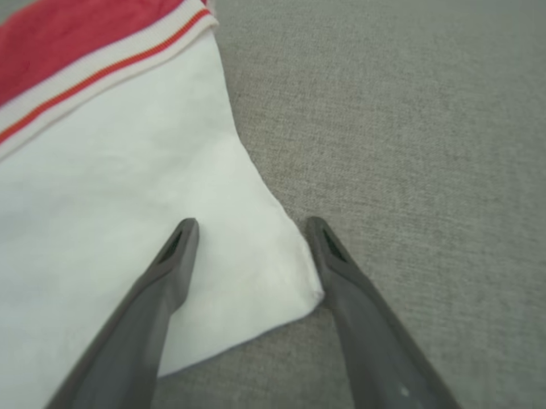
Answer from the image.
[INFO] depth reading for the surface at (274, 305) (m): 0.088
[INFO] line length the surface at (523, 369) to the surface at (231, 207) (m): 0.101
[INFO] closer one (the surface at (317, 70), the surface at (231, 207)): surface at (231, 207)
